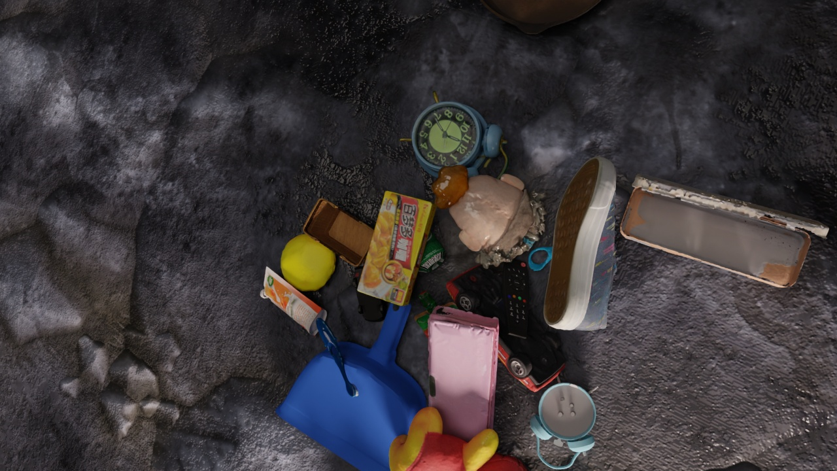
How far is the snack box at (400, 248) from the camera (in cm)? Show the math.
Endpoints: (411, 196), (381, 300)
Real span ≈ 15.4 cm
Apparent span = √((411 − 381)² + (300 − 196)²) = 108 px
Focal length ≈ 600 px
Distance = focal length × real span / apparent span = 600 × 15.4 / 108 = 85.6 cm
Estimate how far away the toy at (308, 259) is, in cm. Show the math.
Endpoints: (284, 247), (329, 279)
Real span ≈ 8.9 cm
Apparent span = √((329 − 284)² + (279 − 247)²) = 55 px
Distance = focal length × real span / apparent span = 600 × 8.9 / 55 = 97.1 cm
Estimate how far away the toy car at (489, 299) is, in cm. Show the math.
Endpoints: (473, 267), (556, 379)
Real span ≈ 19.2 cm
Apparent span = √((556 − 473)² + (379 − 267)²) = 139 px
Distance = focal length × real span / apparent span = 600 × 19.2 / 139 = 82.9 cm
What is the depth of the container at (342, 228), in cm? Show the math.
Endpoints: (309, 214), (368, 250)
Real span ≈ 10.6 cm
Apparent span = √((368 − 309)² + (250 − 214)²) = 69 px
Distance = focal length × real span / apparent span = 600 × 10.6 / 69 = 92.2 cm
